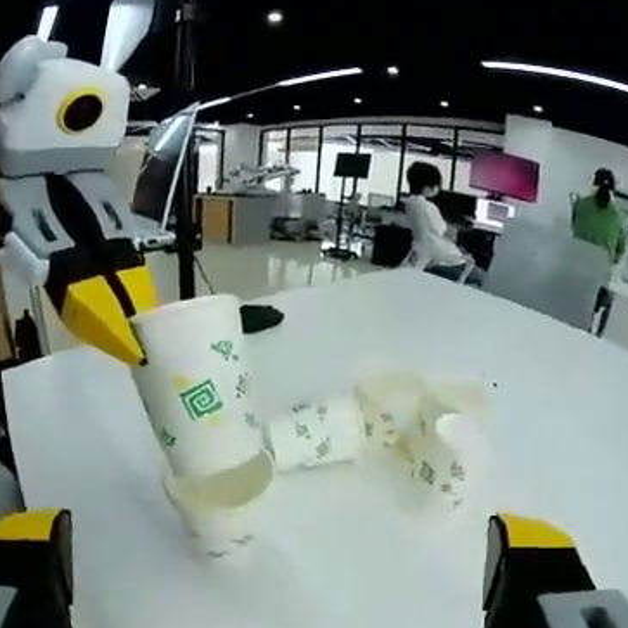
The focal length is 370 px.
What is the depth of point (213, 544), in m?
0.219
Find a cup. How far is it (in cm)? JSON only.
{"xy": [196, 378], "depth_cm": 16.9}
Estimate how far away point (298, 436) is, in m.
0.321
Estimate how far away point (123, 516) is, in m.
0.272
